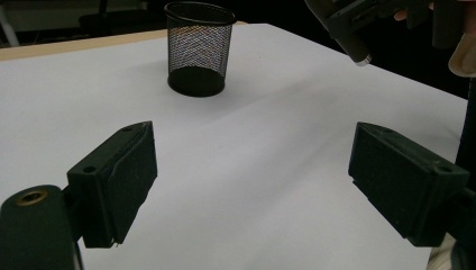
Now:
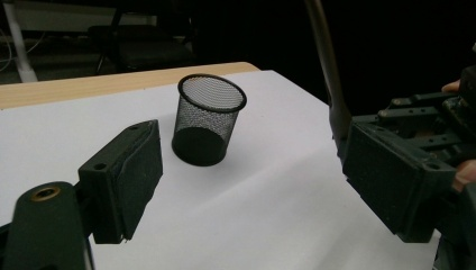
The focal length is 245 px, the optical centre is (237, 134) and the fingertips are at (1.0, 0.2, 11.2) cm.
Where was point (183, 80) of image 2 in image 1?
[169, 5]
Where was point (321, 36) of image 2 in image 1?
out of view
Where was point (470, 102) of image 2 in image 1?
out of view
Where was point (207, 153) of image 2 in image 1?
[204, 86]
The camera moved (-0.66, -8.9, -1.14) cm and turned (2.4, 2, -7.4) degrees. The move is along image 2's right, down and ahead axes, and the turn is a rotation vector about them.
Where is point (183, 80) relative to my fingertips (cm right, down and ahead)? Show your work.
Match in image 1: (169, 5)
Lens distortion: small
Corrected for the turn = (169, 5) rotated by (-2.4, -2, 7.4) degrees = (178, 9)
Parallax in y = 9 - 80 = -71 px
Pixels from centre = 9 - 134 = -125 px
Depth = (focal length · move down - pixels from centre · move ahead) / parallax = (245 · (-8.9) - (-125) · (-1.14)) / (-71) = (-2180.5 - 142.5) / (-71) = -2323 / (-71) = 32.7 cm
Right of the camera = (x - centre x) · depth / focal length = (183 - 237) · 32.7 / 245 = -7.2 cm
Down from the camera = (y - centre y) · depth / focal length = (80 - 134) · 32.7 / 245 = -7.2 cm
Offset = (right, down, depth) - fingertips = (-7.2, -7.2, 32.7) - (1.0, 0.2, 11.2) = (-8.2, -7.4, 21.5) cm
Would closing now pinch that exact spot? no
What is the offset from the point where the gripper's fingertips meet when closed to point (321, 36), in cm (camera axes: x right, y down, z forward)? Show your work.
Match in image 1: out of view, so can't triangulate
Depth by eye ≈ 14.5 cm
Right of the camera = (x - centre x) · depth / focal length = (321 - 237) · 14.5 / 245 = 5.0 cm
Down from the camera = (y - centre y) · depth / focal length = (36 - 134) · 14.5 / 245 = -5.8 cm
Offset = (right, down, depth) - fingertips = (5.0, -5.8, 14.5) - (1.0, 0.2, 11.2) = (4.0, -6.0, 3.3) cm
Would closing now pinch that exact spot? no
